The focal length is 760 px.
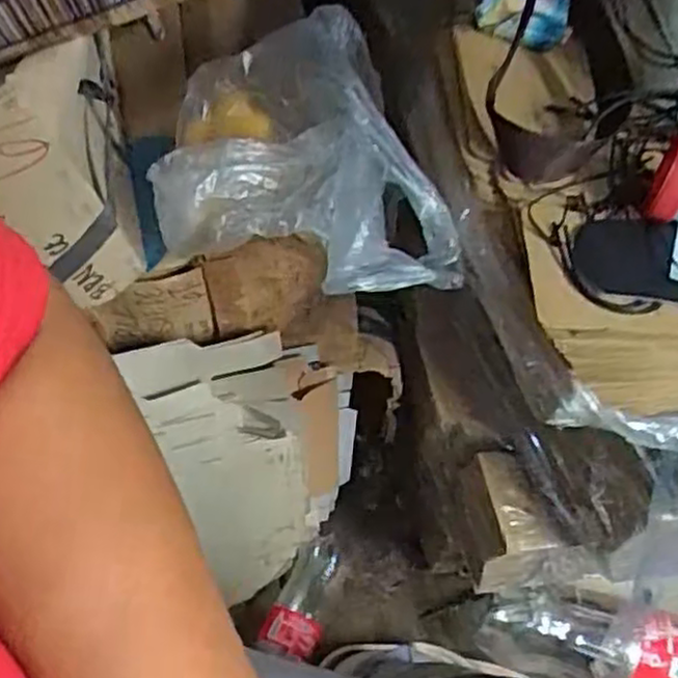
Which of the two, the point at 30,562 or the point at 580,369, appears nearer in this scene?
the point at 30,562

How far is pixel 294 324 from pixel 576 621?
377 millimetres

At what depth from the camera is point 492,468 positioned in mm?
613

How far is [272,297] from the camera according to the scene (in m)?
0.568

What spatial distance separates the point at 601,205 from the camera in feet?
1.413

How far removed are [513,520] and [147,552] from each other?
402 mm

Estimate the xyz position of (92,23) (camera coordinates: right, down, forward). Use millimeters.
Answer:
(-136, -173, 419)

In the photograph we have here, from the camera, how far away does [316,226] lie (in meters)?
0.440

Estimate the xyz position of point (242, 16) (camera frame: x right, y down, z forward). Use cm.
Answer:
(-9.2, -30.2, 72.6)

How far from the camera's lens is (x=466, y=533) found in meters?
0.695

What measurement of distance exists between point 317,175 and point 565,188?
0.140 meters

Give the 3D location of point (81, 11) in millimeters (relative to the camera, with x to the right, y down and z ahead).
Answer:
(-138, -174, 407)

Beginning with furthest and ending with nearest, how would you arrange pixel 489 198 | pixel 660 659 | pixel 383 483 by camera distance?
pixel 383 483
pixel 660 659
pixel 489 198

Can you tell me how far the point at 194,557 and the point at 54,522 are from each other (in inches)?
1.88

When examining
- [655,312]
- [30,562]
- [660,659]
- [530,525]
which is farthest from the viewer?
[660,659]

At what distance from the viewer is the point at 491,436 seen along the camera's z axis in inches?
25.03

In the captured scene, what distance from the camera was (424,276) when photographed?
0.442 meters

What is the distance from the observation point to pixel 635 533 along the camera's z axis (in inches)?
20.53

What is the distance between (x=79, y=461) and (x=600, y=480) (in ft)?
1.268

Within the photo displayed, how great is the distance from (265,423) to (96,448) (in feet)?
1.151

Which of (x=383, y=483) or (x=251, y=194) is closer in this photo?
(x=251, y=194)

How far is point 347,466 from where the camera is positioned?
75.2 cm

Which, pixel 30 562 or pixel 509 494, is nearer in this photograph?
pixel 30 562
